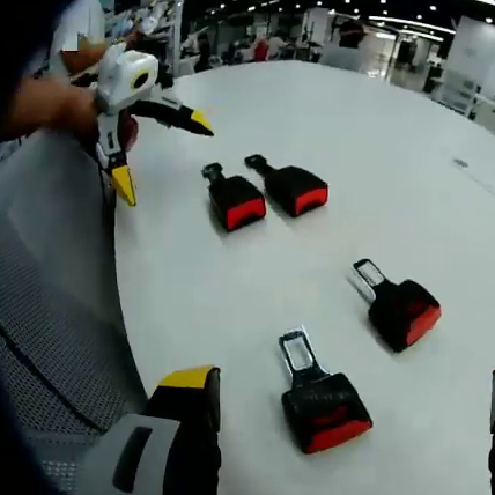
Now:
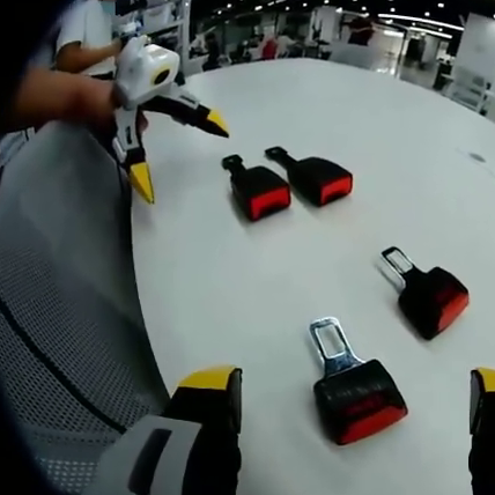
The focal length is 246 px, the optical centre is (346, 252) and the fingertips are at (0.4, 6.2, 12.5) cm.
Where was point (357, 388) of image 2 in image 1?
[323, 400]
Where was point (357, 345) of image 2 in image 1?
[324, 358]
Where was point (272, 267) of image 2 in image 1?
[246, 278]
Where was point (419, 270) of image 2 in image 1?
[390, 282]
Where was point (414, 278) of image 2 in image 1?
[385, 290]
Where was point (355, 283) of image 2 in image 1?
[326, 295]
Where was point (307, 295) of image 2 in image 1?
[278, 306]
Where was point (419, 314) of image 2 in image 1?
[388, 326]
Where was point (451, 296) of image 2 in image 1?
[422, 309]
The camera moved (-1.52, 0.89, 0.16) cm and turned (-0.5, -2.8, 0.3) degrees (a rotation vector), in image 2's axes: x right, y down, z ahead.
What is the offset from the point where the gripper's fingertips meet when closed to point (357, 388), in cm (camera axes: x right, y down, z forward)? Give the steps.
In image 1: (323, 400)
Lens distortion: too large to triangulate
Depth ≈ 13.2 cm
Right of the camera ≈ 0.7 cm
Down from the camera ≈ 8.2 cm
From the fingertips = (right, down, depth) - fingertips = (0.7, 8.2, 13.2) - (0.4, 6.2, 12.5) = (0.3, 2.0, 0.7) cm
Between the fingers? no
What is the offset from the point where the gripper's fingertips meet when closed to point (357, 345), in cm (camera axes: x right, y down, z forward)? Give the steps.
In image 1: (324, 358)
Lens distortion: too large to triangulate
Depth ≈ 18.0 cm
Right of the camera ≈ 0.9 cm
Down from the camera ≈ 7.2 cm
From the fingertips = (right, down, depth) - fingertips = (0.9, 7.2, 18.0) - (0.4, 6.2, 12.5) = (0.5, 1.0, 5.5) cm
Between the fingers? no
